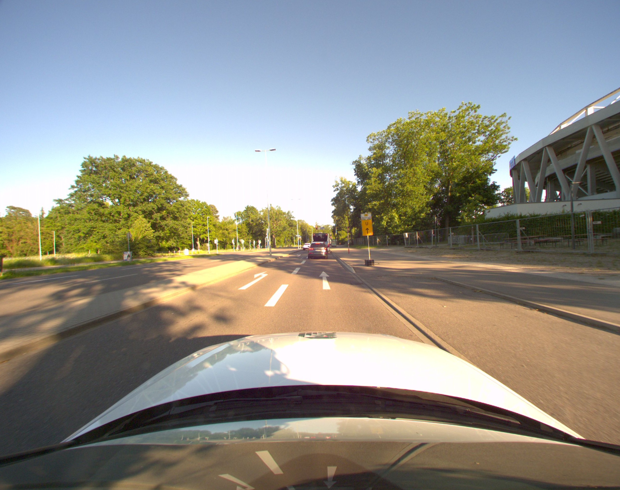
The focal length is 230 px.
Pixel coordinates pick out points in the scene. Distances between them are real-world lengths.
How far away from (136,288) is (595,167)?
8537 centimetres

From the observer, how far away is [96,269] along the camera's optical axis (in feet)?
57.9

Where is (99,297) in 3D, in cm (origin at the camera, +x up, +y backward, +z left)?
(-150, -656, 607)

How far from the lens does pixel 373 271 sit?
1134cm

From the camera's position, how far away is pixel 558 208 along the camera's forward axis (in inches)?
877

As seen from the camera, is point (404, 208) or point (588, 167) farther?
point (588, 167)

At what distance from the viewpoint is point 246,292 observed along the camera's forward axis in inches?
291

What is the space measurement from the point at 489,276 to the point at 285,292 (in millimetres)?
6537

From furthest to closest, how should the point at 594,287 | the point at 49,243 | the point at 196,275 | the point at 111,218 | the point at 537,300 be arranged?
the point at 49,243 > the point at 111,218 > the point at 196,275 > the point at 594,287 > the point at 537,300

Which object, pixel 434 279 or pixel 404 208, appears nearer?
pixel 434 279

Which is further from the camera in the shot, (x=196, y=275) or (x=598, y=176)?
(x=598, y=176)

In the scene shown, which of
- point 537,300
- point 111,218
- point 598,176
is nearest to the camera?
point 537,300

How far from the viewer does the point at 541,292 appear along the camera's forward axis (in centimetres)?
527

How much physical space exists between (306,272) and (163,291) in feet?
21.5

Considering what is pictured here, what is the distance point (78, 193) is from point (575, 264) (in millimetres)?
63022

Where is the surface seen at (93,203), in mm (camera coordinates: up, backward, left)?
(8274, -48161, 45779)

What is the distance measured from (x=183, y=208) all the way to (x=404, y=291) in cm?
5309

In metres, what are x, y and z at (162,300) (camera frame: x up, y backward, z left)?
(-1.51, -6.31, 4.14)

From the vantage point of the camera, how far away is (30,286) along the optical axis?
9762mm

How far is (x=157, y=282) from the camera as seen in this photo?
8.94m

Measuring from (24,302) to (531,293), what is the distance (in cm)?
1353

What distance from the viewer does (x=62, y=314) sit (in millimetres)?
4844

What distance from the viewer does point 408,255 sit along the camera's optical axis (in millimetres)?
17738
